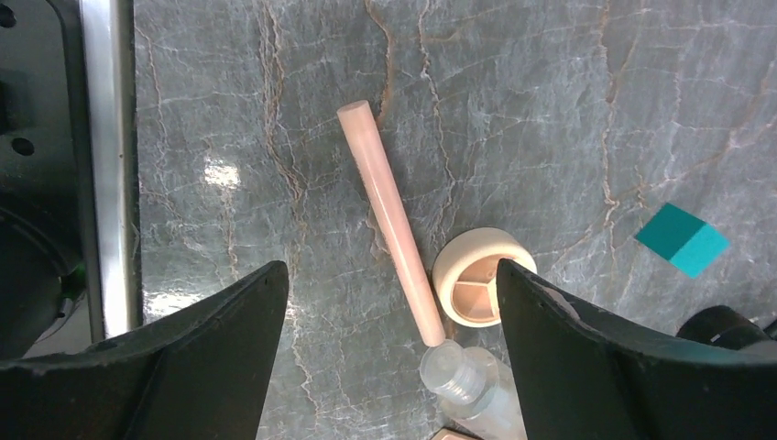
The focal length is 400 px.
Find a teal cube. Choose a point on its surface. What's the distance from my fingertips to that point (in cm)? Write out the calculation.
Where the fingertips would meet: pixel (389, 270), depth ≈ 14.9 cm
Teal cube: pixel (686, 242), depth ≈ 19.2 cm
Forward = object depth − fingertip depth = 19.2 − 14.9 = 4.3 cm
Right of the fingertips ≈ 14.5 cm
Down from the fingertips ≈ -0.8 cm
Straight-line distance = √(forward² + right² + down²) = √(4.3² + 14.5² + (-0.8)²) = 15.1 cm
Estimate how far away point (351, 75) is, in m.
0.151
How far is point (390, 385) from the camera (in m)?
0.233
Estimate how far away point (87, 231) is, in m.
0.157
